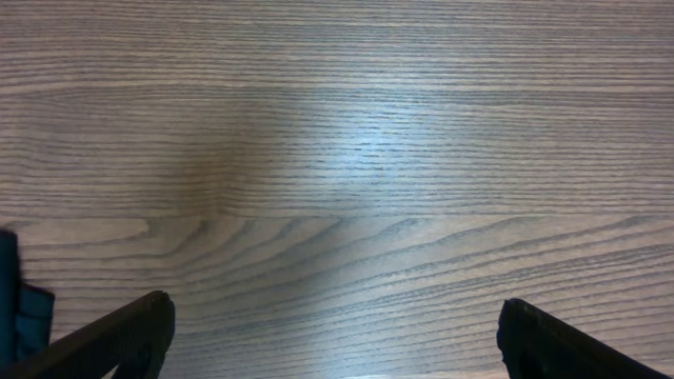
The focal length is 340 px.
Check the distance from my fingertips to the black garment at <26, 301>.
The fingertips are 241 mm from the black garment at <26, 301>.
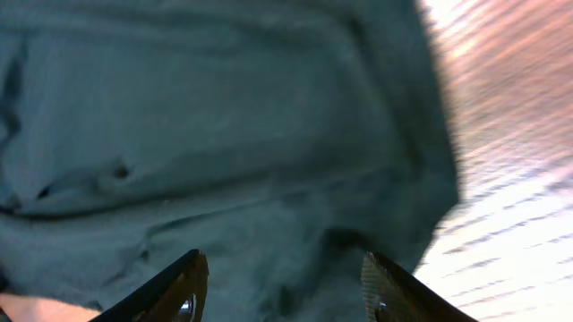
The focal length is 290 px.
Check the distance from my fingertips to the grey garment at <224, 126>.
The fingertips are 112 mm from the grey garment at <224, 126>.
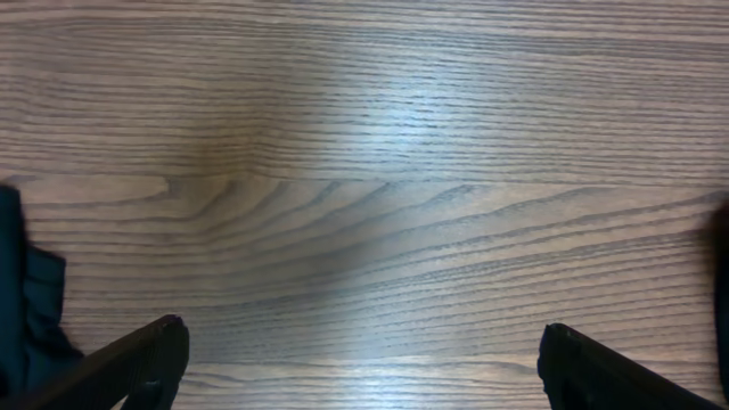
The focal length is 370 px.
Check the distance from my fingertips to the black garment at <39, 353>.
The fingertips are 234 mm from the black garment at <39, 353>.
